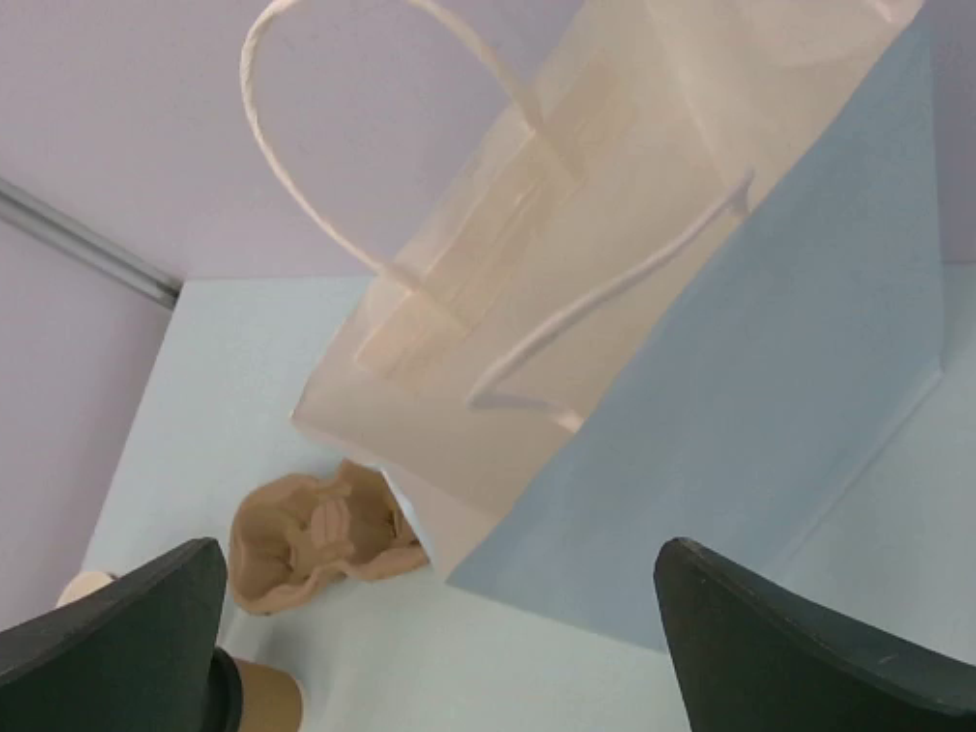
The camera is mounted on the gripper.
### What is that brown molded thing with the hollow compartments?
It looks like a molded cardboard cup carrier.

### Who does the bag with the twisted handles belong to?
The photo doesn't show who owns the bag, so I can't tell.

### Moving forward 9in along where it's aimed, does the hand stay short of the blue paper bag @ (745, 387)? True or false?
false

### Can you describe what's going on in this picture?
A paper bag with twisted handles stands open on a pale surface, with a brown molded carrier beside it. Two dark gripper fingers reach in from the bottom, and a brown cylindrical object with a black end is partly hidden behind the left one.

